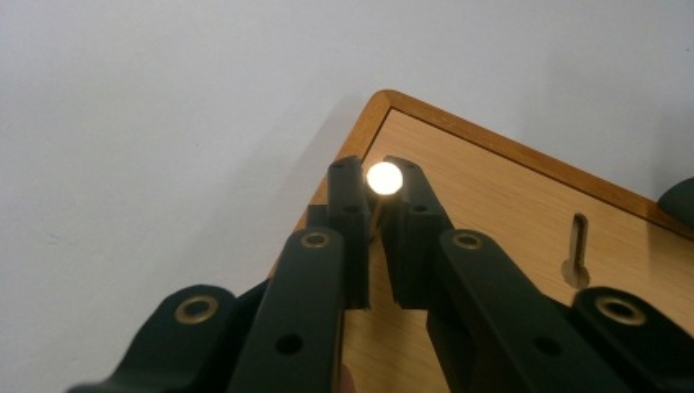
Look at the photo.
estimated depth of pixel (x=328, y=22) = 0.173 metres
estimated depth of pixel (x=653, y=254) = 0.132 metres
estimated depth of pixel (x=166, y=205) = 0.120 metres
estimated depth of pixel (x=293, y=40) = 0.163 metres
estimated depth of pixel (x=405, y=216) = 0.082 metres
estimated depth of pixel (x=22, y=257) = 0.103 metres
